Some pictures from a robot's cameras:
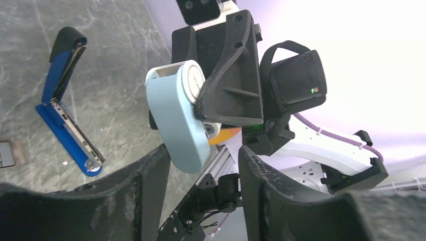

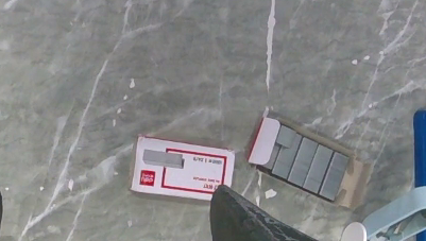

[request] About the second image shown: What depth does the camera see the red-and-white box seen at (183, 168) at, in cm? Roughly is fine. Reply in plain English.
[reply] Estimated at 31 centimeters.
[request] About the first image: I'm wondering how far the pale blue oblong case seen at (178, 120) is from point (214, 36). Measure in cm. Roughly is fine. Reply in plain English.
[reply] About 12 centimeters.
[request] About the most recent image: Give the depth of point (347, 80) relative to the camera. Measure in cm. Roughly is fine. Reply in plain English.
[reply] Estimated at 38 centimeters.
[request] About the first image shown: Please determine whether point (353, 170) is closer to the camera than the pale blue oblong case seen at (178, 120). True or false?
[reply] False
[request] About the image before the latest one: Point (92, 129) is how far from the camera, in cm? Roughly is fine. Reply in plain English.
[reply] Maybe 43 centimeters.
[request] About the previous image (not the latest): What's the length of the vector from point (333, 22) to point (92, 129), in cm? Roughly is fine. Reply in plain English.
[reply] Looks like 68 centimeters.
